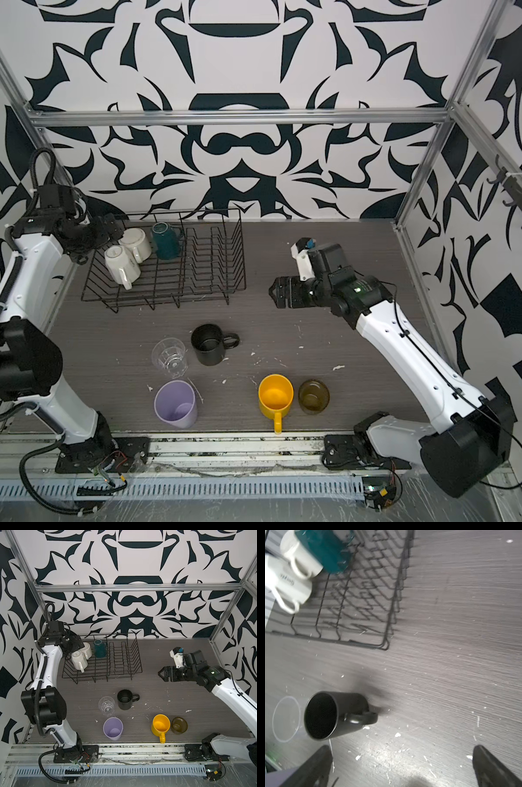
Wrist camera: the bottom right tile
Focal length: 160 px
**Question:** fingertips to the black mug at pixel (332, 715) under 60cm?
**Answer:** Yes.

